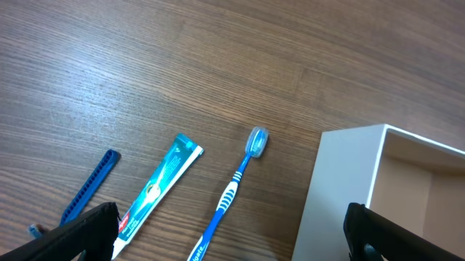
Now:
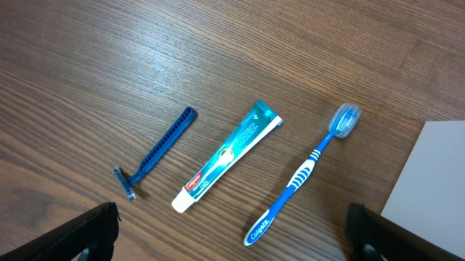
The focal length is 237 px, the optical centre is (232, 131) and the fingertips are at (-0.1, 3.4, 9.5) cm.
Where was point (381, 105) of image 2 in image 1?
[286, 124]
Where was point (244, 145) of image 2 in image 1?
[169, 178]
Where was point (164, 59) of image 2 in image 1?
[79, 105]
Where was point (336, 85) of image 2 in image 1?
[247, 112]
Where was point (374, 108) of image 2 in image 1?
[281, 127]
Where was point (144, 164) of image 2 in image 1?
[67, 216]
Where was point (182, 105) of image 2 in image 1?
[103, 148]
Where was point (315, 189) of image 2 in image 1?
[242, 207]
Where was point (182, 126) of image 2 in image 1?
[104, 169]
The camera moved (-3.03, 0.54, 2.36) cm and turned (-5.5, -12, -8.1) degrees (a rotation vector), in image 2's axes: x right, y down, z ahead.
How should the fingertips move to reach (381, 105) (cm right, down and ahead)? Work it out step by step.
Match in image 1: (286, 124)
Lens distortion: small
Corrected for the turn = (286, 124) rotated by (5.5, 12, 8.1) degrees = (344, 112)
Disparity in x = 344 - 381 = -37 px
Pixels from centre = 344 - 232 = 112 px
Depth = (focal length * move right - pixels from centre * move ahead) / disparity = (237 * (-3.03) - 112 * 2.36) / (-37) = (-718.11 - 264.32) / (-37) = -982.43 / (-37) = 26.6 cm
Right of the camera: about 17.0 cm
Down from the camera: about -2.9 cm
Offset = (right, down, depth) - fingertips = (17.0, -2.9, 26.6) - (-0.1, 3.4, 9.5) = (17.1, -6.3, 17.1) cm
If I closed now, would that point be between the fingertips? no
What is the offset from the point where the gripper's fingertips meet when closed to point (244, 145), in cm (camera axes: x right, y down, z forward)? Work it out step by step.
Match in image 1: (169, 178)
Lens distortion: small
Corrected for the turn = (169, 178) rotated by (5.5, 12, 8.1) degrees = (216, 148)
Disparity in x = 216 - 244 = -28 px
Pixels from centre = 216 - 232 = -16 px
Depth = (focal length * move right - pixels from centre * move ahead) / disparity = (237 * (-3.03) - (-16) * 2.36) / (-28) = (-718.11 - (-37.76)) / (-28) = -680.35 / (-28) = 24.3 cm
Right of the camera = (x - centre x) * depth / focal length = (244 - 232) * 24.3 / 237 = 1.2 cm
Down from the camera = (y - centre y) * depth / focal length = (145 - 131) * 24.3 / 237 = 1.4 cm
Offset = (right, down, depth) - fingertips = (1.2, 1.4, 24.3) - (-0.1, 3.4, 9.5) = (1.3, -2.0, 14.8) cm
If I closed now, would that point be between the fingertips? no
